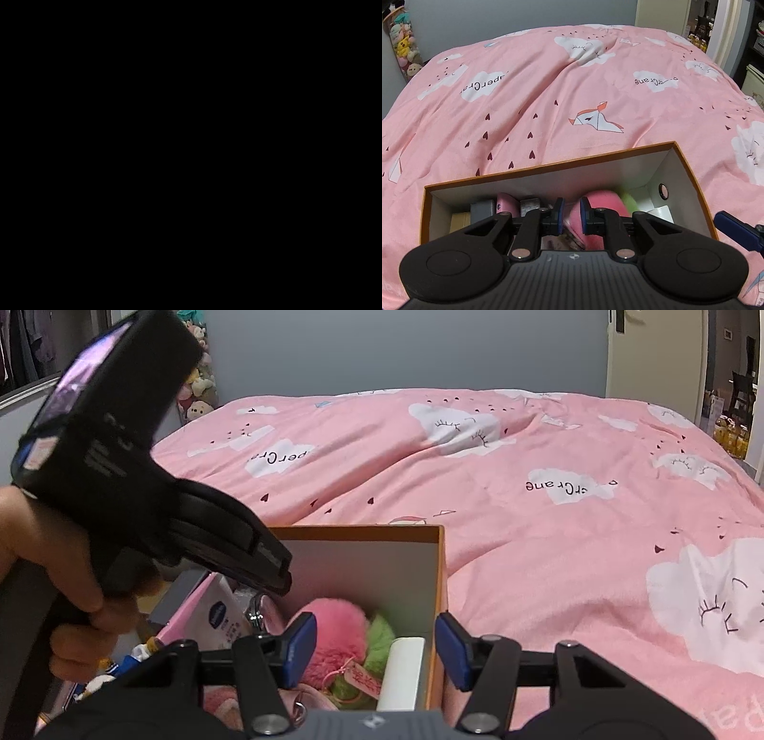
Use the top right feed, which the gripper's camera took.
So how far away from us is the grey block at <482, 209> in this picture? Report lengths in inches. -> 7 in, roughly.
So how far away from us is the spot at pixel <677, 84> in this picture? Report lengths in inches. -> 18 in, roughly.
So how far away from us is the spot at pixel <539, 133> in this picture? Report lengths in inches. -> 13 in, roughly.
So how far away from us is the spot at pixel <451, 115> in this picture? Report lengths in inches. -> 13 in, roughly.
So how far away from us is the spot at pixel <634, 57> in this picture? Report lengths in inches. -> 23 in, roughly.
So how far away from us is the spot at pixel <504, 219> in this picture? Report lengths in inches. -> 3 in, roughly.
